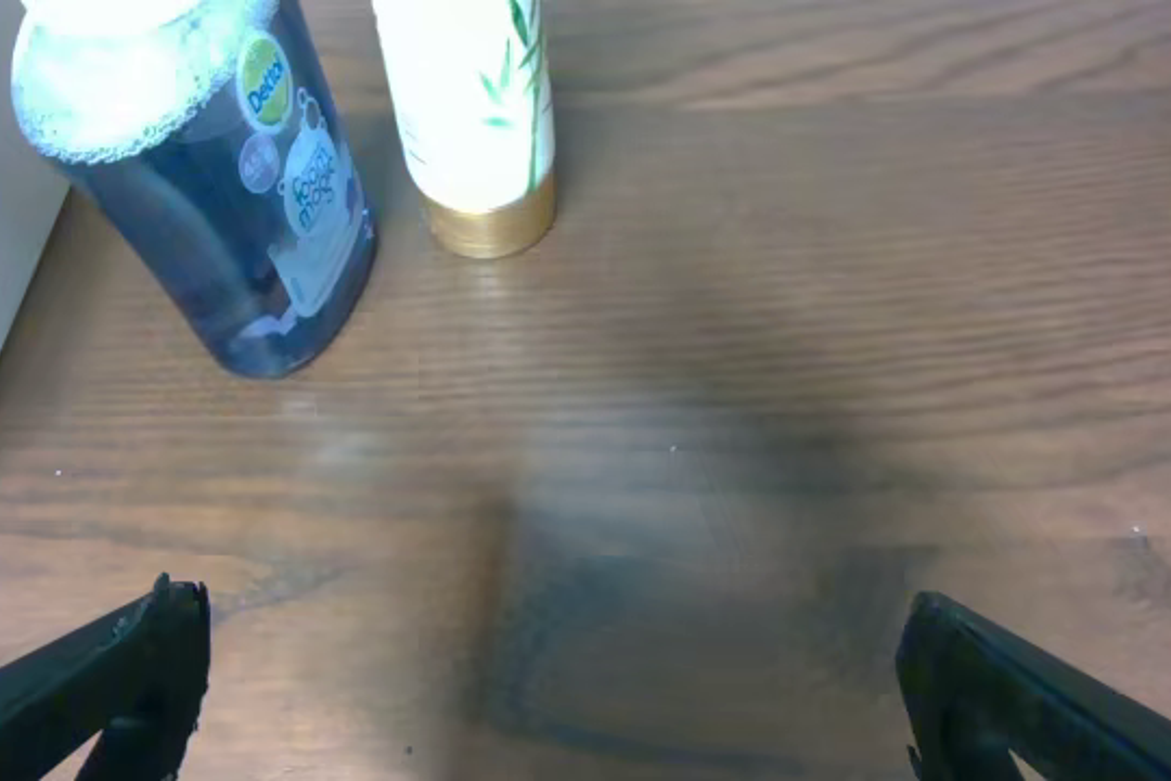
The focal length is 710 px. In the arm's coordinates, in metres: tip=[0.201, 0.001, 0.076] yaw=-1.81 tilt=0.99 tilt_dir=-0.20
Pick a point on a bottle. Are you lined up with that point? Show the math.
Bottle: pixel (462, 46)
Going straight down, the gripper lands at: (575, 724)
Offset right in the image ~ -0.023 m
Offset up in the image ~ 0.146 m
Image right, in the arm's axes = (cos(yaw), sin(yaw)) = (cos(-1.81), sin(-1.81)) = (-0.237, -0.972)
Image up, in the arm's axes = (-sin(yaw), cos(yaw)) = (0.972, -0.237)
Move = offset right * image right + offset up * image up = -0.023 * (-0.237, -0.972) + 0.146 * (0.972, -0.237) = (0.147, -0.012) m
Target = tip + move = (0.201, 0.001) + (0.147, -0.012) = (0.348, -0.011) m
Length of the move = sqrt(0.147**2 + (-0.012)**2) = 0.147 m
Lined up (within 0.02 m)? 0.147 >= 0.02, so no
